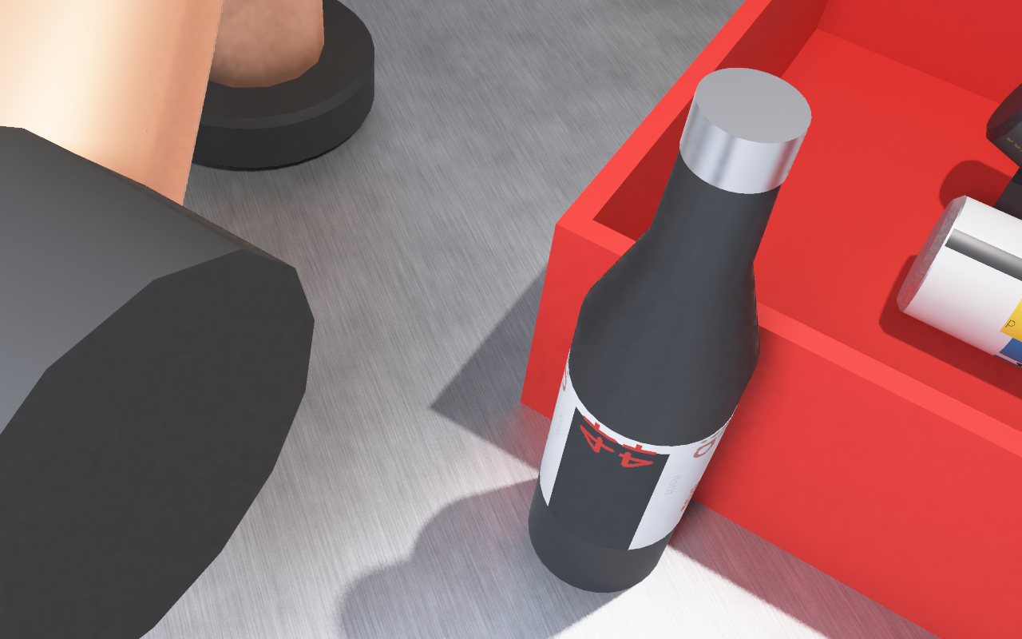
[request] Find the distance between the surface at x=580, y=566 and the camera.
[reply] The camera is 39.7 centimetres from the surface at x=580, y=566.
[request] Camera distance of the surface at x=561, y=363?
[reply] About 43.0 centimetres.
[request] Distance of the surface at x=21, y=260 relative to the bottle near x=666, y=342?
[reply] Looks like 18.0 centimetres.
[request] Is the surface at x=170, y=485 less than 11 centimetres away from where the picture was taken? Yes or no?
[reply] no
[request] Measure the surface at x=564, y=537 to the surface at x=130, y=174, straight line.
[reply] Approximately 23.0 centimetres.
